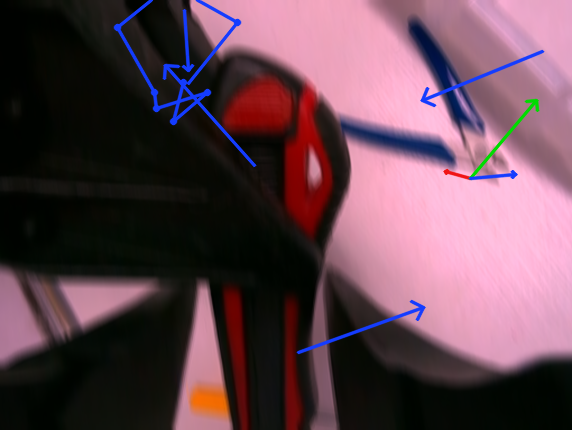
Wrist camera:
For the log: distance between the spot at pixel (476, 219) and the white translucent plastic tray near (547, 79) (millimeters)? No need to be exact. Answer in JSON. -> {"answer_mm": 106}
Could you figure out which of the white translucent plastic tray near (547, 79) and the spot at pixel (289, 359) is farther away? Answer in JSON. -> {"answer": "white translucent plastic tray near (547, 79)"}
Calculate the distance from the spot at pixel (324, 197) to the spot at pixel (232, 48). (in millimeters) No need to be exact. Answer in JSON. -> {"answer_mm": 274}
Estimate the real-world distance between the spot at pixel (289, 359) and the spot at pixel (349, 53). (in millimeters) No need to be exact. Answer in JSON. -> {"answer_mm": 253}
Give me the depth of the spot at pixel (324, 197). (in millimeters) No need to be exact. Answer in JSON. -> {"answer_mm": 121}
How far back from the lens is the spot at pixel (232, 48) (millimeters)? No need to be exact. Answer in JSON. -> {"answer_mm": 357}
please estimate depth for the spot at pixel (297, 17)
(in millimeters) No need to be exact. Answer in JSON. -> {"answer_mm": 343}
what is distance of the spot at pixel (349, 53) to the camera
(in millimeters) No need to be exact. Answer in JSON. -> {"answer_mm": 330}
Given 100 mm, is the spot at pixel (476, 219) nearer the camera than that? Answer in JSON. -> {"answer": false}
